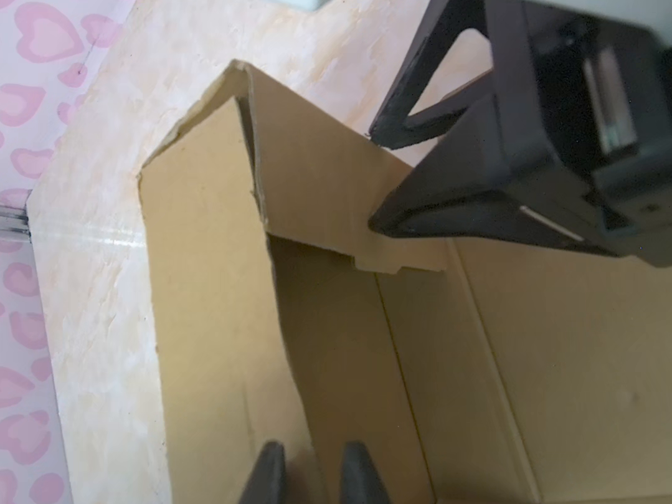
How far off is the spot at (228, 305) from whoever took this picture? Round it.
Maybe 4 inches.
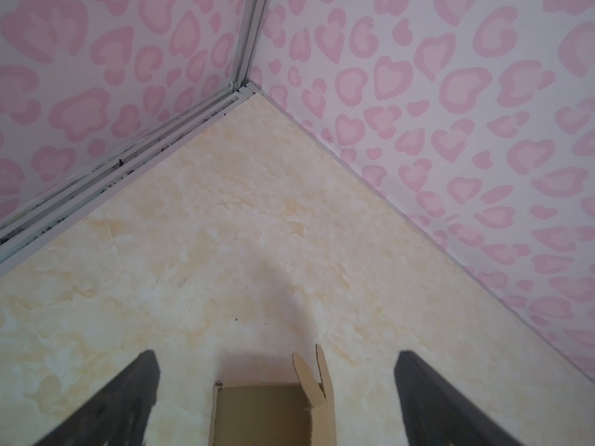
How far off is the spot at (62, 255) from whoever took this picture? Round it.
Maybe 12 inches.
